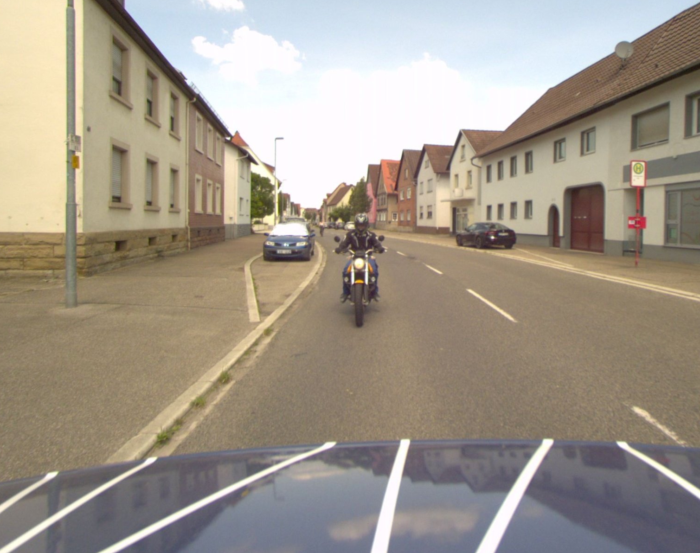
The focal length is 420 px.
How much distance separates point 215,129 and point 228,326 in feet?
67.6

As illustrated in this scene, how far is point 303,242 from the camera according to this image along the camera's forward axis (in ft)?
53.8

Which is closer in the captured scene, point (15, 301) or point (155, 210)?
point (15, 301)

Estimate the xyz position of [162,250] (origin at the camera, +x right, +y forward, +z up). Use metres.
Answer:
(-6.52, 16.17, 1.03)

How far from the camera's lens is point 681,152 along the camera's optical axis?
11.6 metres

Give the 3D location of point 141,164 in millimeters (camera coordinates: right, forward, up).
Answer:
(-6428, 14071, 3591)

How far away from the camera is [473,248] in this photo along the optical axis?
70.6 feet

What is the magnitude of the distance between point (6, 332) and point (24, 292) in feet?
13.4

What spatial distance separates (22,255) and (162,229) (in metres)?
5.94

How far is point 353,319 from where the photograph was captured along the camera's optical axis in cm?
751

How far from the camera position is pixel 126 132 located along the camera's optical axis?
12841mm

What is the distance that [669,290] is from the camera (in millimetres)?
8196

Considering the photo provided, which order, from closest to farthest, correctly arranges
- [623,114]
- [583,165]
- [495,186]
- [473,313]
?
1. [473,313]
2. [623,114]
3. [583,165]
4. [495,186]

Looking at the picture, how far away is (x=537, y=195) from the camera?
21.4m

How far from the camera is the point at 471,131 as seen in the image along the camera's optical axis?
32.1m

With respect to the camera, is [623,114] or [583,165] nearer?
[623,114]

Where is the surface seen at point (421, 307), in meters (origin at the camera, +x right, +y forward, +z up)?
(1.44, 8.11, -0.58)

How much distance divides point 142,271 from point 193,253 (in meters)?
6.37

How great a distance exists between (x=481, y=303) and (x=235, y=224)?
27.7m

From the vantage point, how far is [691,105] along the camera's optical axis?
11169mm

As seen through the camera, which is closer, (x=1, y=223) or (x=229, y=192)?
(x=1, y=223)

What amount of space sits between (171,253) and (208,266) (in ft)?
11.2

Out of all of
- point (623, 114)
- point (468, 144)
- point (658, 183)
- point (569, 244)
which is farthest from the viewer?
point (468, 144)
